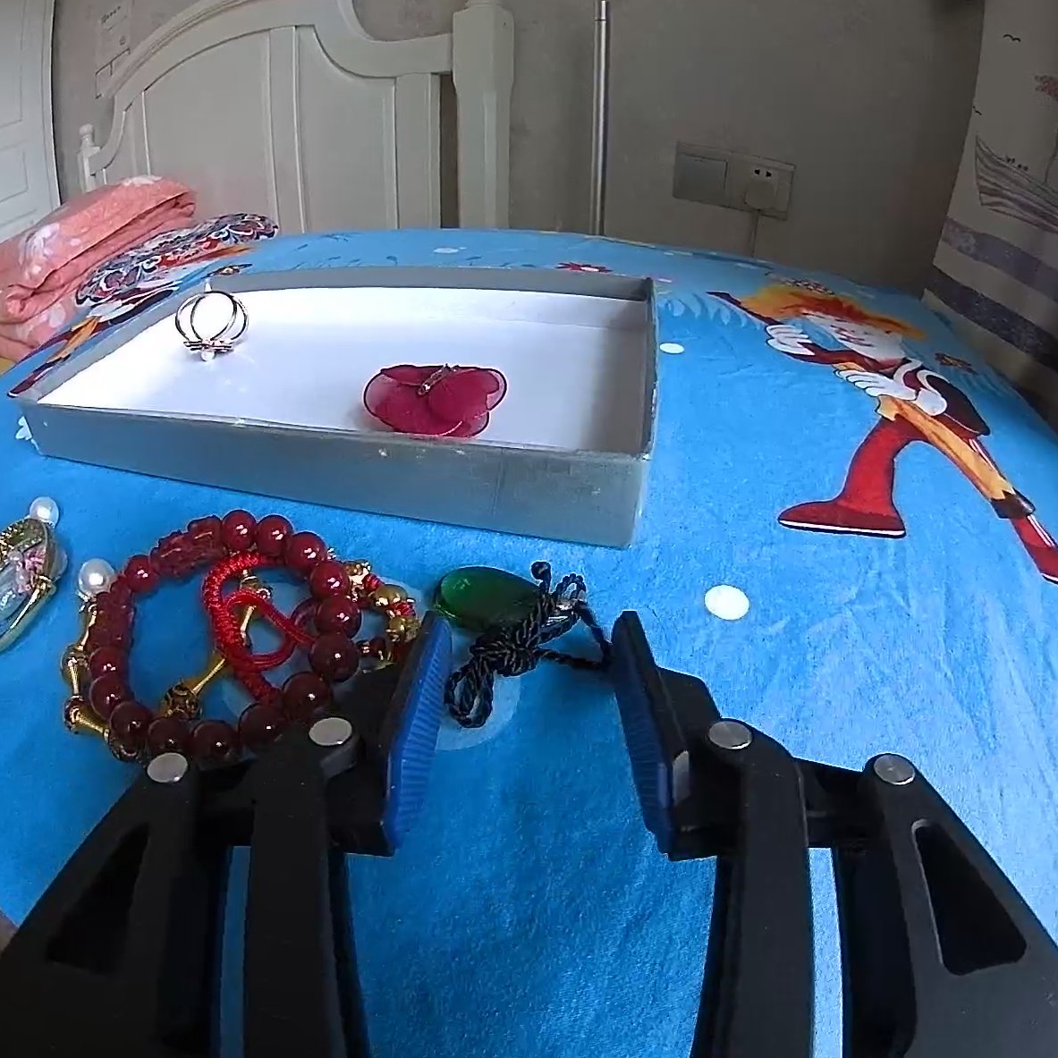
Prompt: What gripper opening do I need for the green pendant at (x=478, y=598)? Answer in centimetres. Format: JSON
Response: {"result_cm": 2.4}

Prompt: Please estimate how far the blue cartoon bedsheet at (x=842, y=665) lies from the loose pearl at (x=97, y=576). Answer in centimetres. Format: JSON
Response: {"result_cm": 21.6}

Prompt: For the grey tray at (x=351, y=469) and the green pendant at (x=478, y=598), whose distance to the camera is larger? Format: JSON
Response: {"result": "grey tray"}

Prompt: Estimate the distance from the camera to the loose pearl at (x=97, y=576). Answer in centimetres. Format: JSON
Response: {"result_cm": 13.0}

